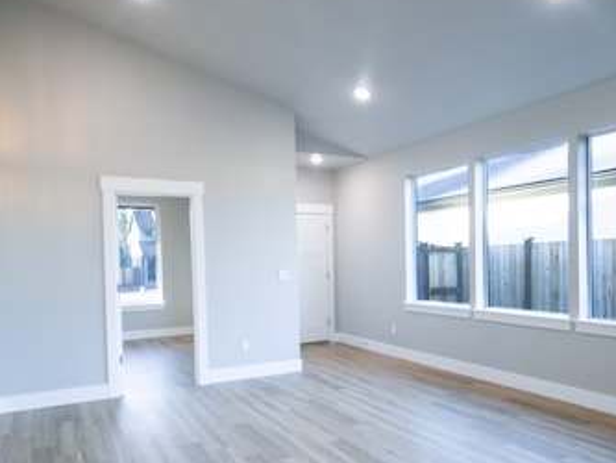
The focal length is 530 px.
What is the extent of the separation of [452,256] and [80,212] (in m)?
4.03

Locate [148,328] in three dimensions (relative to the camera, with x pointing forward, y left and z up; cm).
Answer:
(957, 266, -170)

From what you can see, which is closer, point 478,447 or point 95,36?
point 478,447

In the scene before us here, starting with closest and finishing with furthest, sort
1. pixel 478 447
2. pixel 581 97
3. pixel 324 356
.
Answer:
pixel 478 447 → pixel 581 97 → pixel 324 356

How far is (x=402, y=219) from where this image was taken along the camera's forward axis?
676cm

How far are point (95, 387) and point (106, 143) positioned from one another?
244 cm

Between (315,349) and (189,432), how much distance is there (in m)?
3.48

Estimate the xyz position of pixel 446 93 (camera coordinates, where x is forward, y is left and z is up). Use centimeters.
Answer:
(508, -138, 134)

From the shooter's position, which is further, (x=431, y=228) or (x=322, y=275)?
(x=322, y=275)

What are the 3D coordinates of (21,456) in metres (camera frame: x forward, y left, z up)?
(4.12, 2.04, -1.64)

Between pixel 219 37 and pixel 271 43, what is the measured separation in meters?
0.52

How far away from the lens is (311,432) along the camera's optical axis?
413cm

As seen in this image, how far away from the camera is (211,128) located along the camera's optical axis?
20.0 feet

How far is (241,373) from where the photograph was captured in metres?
6.04

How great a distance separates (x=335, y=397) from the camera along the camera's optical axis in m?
5.09

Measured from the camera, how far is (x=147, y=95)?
5886mm

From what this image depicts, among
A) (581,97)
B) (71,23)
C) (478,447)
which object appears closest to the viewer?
(478,447)

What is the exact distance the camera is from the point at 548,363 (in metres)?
4.63

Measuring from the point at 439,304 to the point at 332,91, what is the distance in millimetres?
2742

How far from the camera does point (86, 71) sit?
5.67 m

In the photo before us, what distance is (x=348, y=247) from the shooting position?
26.1 feet

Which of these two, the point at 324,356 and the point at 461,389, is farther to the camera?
the point at 324,356

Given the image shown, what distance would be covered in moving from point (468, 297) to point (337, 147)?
2.80m
